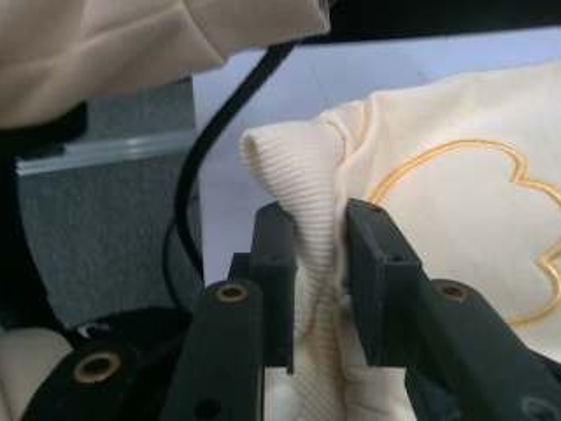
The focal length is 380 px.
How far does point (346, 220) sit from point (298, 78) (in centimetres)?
24.9

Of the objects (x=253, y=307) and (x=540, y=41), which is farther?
(x=540, y=41)

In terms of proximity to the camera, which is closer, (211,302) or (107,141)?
(211,302)

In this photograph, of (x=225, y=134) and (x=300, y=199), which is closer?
(x=300, y=199)

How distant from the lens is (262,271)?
7.6 cm

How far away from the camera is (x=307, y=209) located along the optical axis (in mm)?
96

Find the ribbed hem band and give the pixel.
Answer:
[307,202]

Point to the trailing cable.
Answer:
[190, 172]

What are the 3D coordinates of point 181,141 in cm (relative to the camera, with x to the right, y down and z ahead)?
(-30.8, -21.6, 118.9)

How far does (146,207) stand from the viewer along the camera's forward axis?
104.2 centimetres

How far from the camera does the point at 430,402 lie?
66mm

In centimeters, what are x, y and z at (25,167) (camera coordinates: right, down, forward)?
(-74.3, -12.5, 110.9)

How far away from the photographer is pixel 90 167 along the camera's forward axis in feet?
3.660

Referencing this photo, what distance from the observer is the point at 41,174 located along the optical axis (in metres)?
1.096

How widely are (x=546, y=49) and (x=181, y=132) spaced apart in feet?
3.368

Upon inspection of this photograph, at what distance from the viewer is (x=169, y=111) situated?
1.266 metres

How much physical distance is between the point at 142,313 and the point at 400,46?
1.102ft

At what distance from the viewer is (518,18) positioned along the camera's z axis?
400 millimetres

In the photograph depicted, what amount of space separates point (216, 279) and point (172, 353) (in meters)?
0.152
